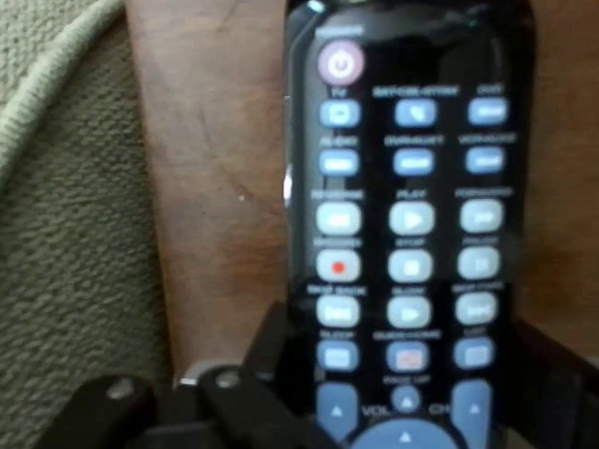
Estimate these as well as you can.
Is the gap between the camera and pixel x=155, y=70 smaller than 300 mm?
=> yes
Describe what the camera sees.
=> A black remote control with blue and white buttons lies on a brown wooden surface. Greenish-grey woven fabric with a corded seam is on the left, and dark gripper parts reach in from the bottom. The picture is a bit blurry.
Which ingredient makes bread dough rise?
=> Yeast
please estimate depth for the remote located at x=410, y=189
Use a full sentence.
=> The distance from the camera to the remote located at x=410, y=189 is 134 mm.
what is distance between pixel x=343, y=274 and the remote located at x=410, y=189
Use a full sentence.
=> A straight line from pixel x=343, y=274 to the remote located at x=410, y=189 would be 21 mm long.
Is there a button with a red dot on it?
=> Yes, one of the pale buttons has a red dot on it.
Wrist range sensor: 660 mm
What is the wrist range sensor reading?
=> 660 mm
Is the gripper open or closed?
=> Open, with its fingers apart
